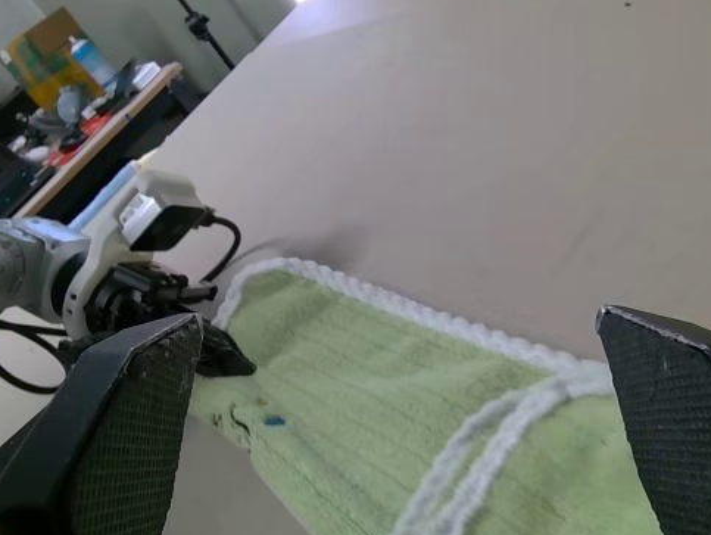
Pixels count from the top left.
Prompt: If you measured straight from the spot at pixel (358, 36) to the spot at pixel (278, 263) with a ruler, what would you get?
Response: about 35.7 cm

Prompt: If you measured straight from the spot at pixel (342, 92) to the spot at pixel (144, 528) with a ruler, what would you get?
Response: about 50.4 cm

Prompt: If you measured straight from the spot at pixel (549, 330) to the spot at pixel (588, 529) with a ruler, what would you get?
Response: about 8.0 cm

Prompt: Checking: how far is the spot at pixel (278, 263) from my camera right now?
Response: about 36.3 cm

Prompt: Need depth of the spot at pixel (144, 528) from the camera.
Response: about 7.4 cm

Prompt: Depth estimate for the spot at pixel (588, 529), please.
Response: about 17.1 cm

